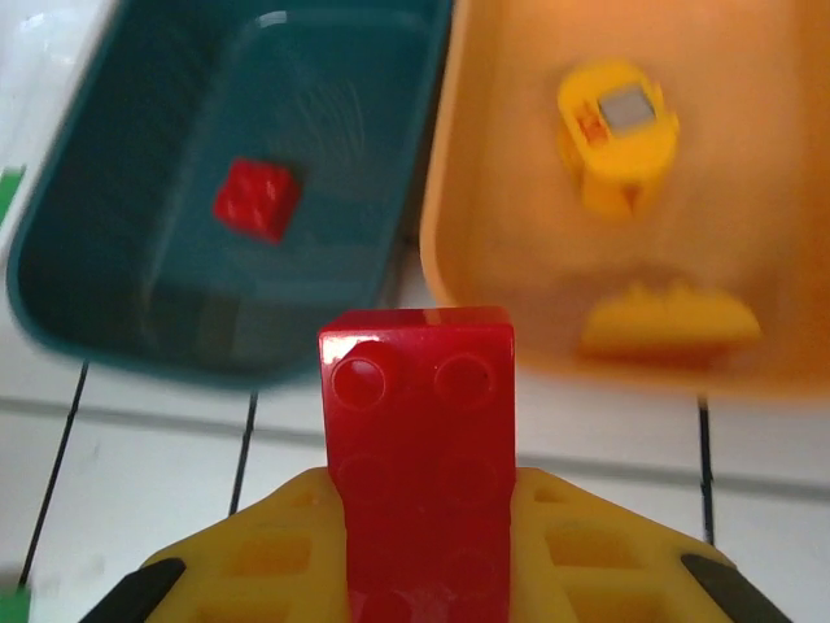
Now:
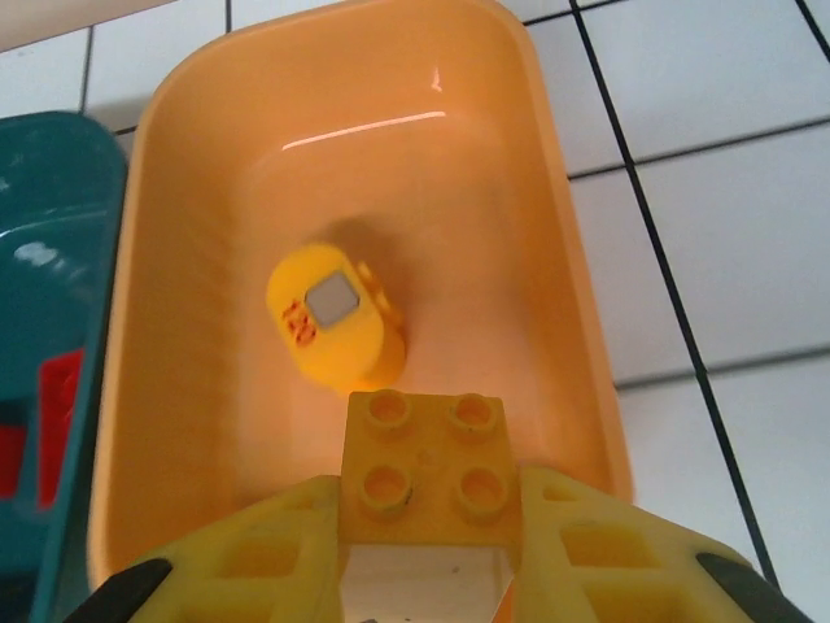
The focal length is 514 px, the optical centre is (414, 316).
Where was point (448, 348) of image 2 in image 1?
[702, 188]
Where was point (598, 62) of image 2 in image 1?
out of view
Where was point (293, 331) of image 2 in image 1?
[583, 129]
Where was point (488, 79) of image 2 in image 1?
out of view
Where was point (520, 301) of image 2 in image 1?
[785, 158]
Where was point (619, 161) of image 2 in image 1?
out of view
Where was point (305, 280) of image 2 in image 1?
[600, 88]
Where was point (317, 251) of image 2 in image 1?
[614, 64]
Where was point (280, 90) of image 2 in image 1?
out of view
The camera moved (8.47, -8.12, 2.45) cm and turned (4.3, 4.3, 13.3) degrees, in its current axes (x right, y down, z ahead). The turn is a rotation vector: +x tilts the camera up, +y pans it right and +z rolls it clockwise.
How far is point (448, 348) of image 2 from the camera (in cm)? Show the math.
In image 1: (702, 188)
Lens distortion: small
With the camera's turn undone = (702, 188) rotated by (-4.3, -4.3, -13.3) degrees = (618, 177)
Parallax in y = 177 - 348 = -171 px
Pixels from centre = 177 - 316 = -139 px
Depth = (focal length * move down - pixels from centre * move ahead) / parallax = (514 * (-8.12) - (-139) * 2.45) / (-171) = (-4173.68 - (-340.55)) / (-171) = -3833.13 / (-171) = 22.4 cm
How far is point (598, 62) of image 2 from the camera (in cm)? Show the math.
In image 1: out of view, so can't triangulate
Depth by eye ~ 25.7 cm
